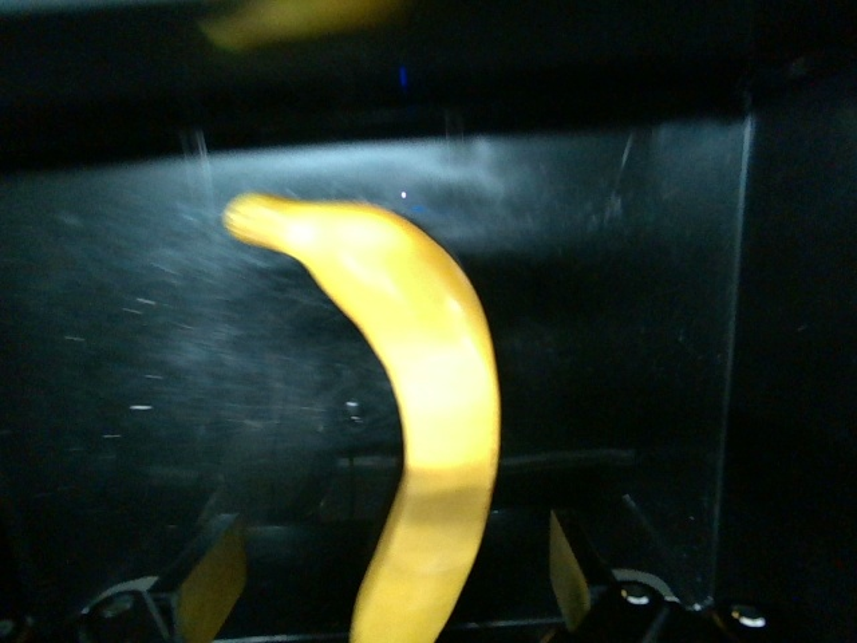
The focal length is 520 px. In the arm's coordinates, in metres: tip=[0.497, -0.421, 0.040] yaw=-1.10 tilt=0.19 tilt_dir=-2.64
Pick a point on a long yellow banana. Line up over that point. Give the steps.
Long yellow banana: at (409, 298)
Where the gripper would land: (402, 499)
Gap right in the image ≈ 0.004 m
Gap up in the image ≈ 0.070 m
Image right, in the arm's axes = (cos(yaw), sin(yaw)) = (cos(-1.10), sin(-1.10)) = (0.454, -0.891)
Image up, in the arm's axes = (-sin(yaw), cos(yaw)) = (0.891, 0.454)
Move = gap right × image right + gap up × image up = 0.004 × (0.454, -0.891) + 0.070 × (0.891, 0.454) = (0.064, 0.028) m
New position = tip + move = (0.497, -0.421) + (0.064, 0.028) = (0.561, -0.393) m
Distance to move = √(0.064² + 0.028²) = 0.070 m
Lined up already (within 0.02 m)? 0.070 ≥ 0.02, so no
